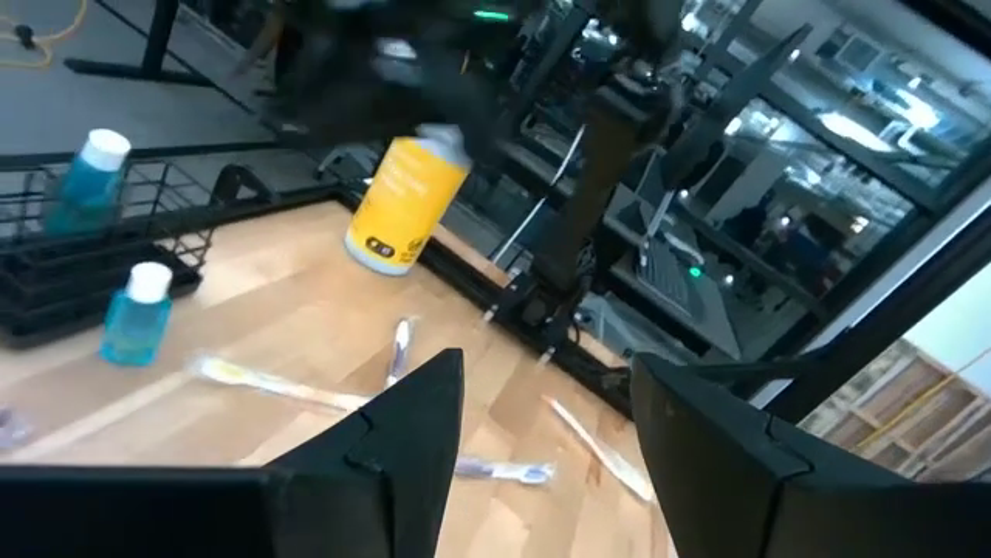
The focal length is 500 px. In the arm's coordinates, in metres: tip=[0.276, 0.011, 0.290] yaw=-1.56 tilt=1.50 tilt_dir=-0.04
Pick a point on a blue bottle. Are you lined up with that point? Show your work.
Blue bottle: pixel (93, 168)
Where the gripper would land if lowered vertically: below the image
Offset right in the image ≈ -0.246 m
Offset up in the image ≈ 0.269 m
Image right, in the arm's axes = (cos(yaw), sin(yaw)) = (cos(-1.56), sin(-1.56)) = (0.011, -1.000)
Image up, in the arm's axes = (-sin(yaw), cos(yaw)) = (1.000, 0.011)
Move = offset right · image right + offset up · image up = -0.246 · (0.011, -1.000) + 0.269 · (1.000, 0.011) = (0.266, 0.249) m
Goal = tip + move = (0.276, 0.011) + (0.266, 0.249) = (0.542, 0.260) m
Distance to move = √(0.266² + 0.249²) = 0.364 m
Lined up (within 0.02 m)? 0.364 ≥ 0.02, so no
